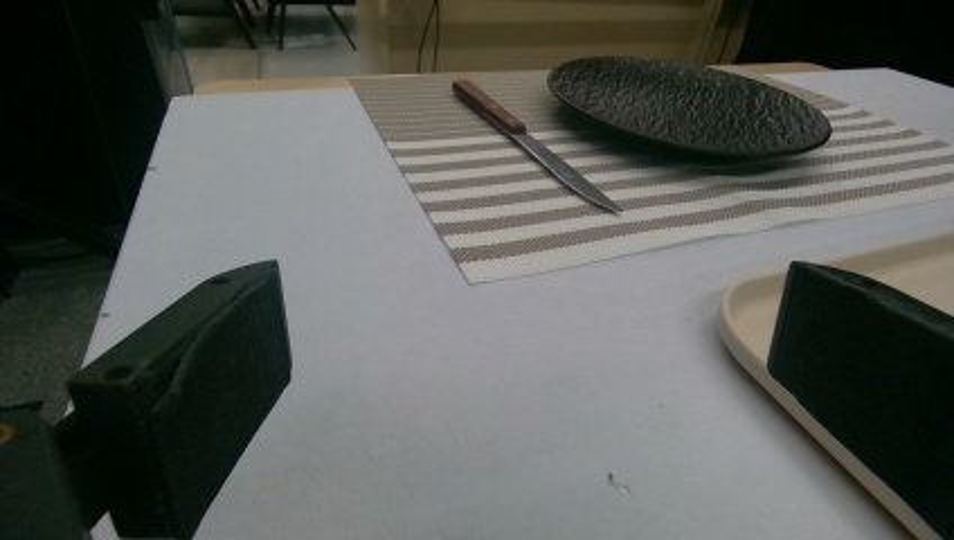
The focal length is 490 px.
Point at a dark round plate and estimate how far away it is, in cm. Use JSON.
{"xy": [696, 109], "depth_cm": 39.9}
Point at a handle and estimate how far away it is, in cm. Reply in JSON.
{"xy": [469, 93], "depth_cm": 38.2}
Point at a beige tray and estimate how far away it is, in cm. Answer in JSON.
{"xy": [912, 266], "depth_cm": 24.7}
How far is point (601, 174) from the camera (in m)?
0.309
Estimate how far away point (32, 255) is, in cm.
117.3
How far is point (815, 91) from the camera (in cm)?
51.2
